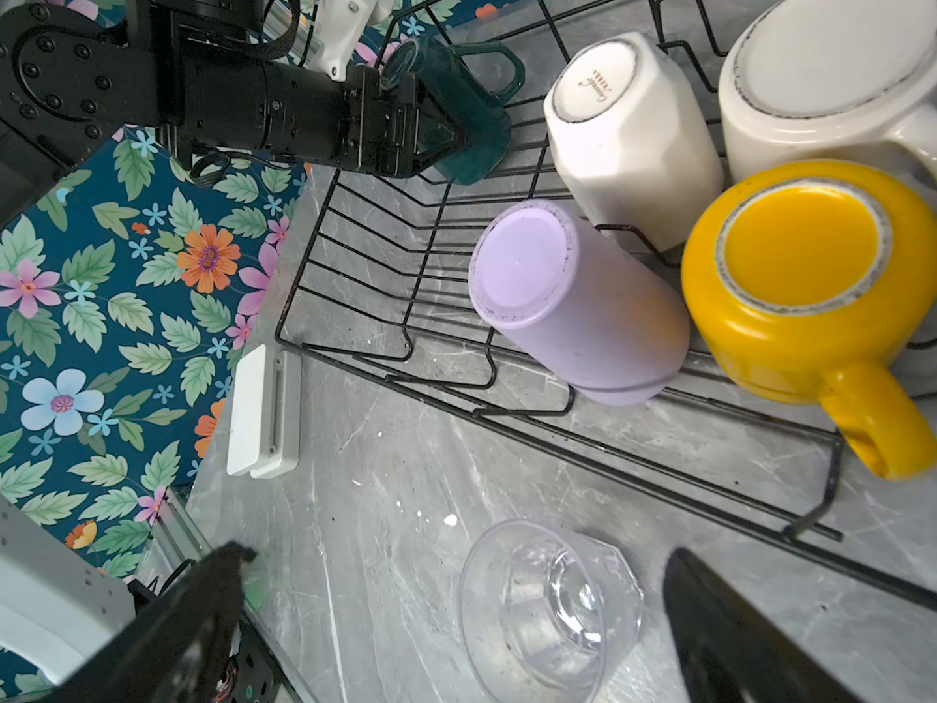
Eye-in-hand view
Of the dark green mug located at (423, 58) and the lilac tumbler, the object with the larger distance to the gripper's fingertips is the dark green mug.
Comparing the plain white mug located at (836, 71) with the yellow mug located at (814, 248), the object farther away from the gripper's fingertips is the plain white mug.
